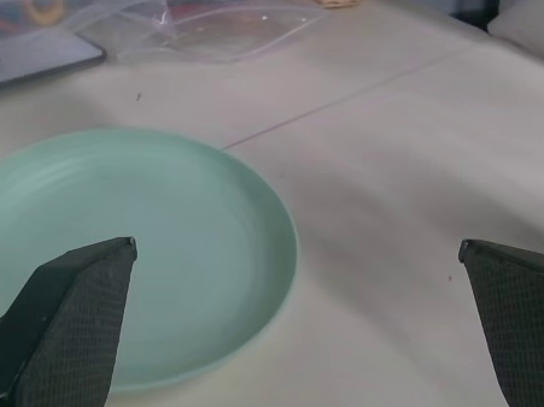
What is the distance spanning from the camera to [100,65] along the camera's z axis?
0.42 metres

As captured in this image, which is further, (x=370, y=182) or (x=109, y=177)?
(x=370, y=182)

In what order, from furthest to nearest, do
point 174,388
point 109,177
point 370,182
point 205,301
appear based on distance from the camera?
point 370,182, point 109,177, point 205,301, point 174,388

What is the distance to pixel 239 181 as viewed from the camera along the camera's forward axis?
31.9 centimetres

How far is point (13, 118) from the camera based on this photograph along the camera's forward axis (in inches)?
13.55

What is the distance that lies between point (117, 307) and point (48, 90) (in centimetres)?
34.5

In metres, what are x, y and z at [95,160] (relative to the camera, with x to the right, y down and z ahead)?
(-0.116, -0.028, 0.309)

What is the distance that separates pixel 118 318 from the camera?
92 mm

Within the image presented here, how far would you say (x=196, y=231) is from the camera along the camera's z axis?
0.29m

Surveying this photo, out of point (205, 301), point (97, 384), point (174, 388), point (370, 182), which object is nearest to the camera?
point (97, 384)

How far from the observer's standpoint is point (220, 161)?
329mm

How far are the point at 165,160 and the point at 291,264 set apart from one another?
0.12m

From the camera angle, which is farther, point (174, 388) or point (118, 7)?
point (118, 7)

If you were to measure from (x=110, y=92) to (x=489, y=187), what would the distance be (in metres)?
0.32

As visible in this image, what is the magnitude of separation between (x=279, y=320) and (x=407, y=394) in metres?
0.07

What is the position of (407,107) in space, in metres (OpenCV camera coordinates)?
(0.132, -0.094, 0.473)

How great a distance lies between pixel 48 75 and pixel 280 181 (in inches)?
8.62

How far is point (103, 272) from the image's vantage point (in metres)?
0.08

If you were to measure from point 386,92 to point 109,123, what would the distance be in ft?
0.91

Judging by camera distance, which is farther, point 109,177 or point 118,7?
point 118,7

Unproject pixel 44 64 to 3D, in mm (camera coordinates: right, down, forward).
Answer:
(-189, -116, 389)

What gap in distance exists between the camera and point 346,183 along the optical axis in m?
0.36

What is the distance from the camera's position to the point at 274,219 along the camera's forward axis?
0.964 feet
